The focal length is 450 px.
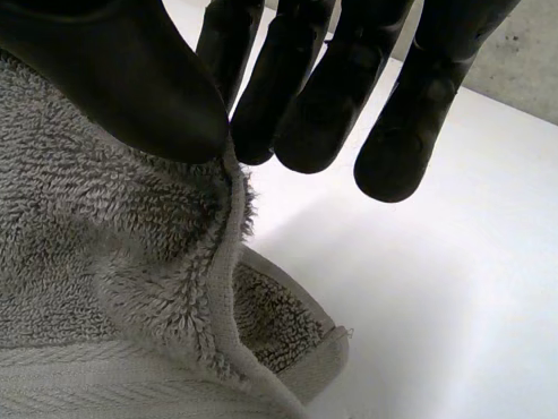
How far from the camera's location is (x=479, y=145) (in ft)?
1.45

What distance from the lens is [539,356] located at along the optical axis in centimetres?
22.2

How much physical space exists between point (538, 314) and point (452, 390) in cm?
8.6

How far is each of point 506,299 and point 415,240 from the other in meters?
0.06

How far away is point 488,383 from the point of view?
0.20 m

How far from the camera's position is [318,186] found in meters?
0.30

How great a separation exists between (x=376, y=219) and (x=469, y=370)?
0.347 ft

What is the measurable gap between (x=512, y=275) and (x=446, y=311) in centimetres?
6.5

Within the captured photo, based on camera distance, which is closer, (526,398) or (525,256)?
(526,398)

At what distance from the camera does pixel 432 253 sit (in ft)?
0.88

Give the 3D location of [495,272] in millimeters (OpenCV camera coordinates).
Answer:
(125, 36, 267)

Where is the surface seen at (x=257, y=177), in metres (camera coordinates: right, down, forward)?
(-0.014, -0.021, 0.292)

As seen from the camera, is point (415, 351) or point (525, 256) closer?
point (415, 351)

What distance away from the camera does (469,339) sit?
219mm

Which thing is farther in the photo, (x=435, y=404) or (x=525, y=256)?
(x=525, y=256)

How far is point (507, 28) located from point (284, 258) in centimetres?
51.4

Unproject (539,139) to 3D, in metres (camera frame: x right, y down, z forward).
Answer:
(0.289, -0.078, 0.513)

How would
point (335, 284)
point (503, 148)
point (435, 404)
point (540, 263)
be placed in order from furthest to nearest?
point (503, 148) → point (540, 263) → point (335, 284) → point (435, 404)

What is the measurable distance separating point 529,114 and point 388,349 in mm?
511

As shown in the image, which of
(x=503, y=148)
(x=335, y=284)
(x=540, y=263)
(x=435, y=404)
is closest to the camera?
(x=435, y=404)

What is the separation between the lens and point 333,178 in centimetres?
31.2

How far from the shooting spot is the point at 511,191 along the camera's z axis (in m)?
0.36

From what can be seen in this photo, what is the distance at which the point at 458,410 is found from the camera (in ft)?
0.61
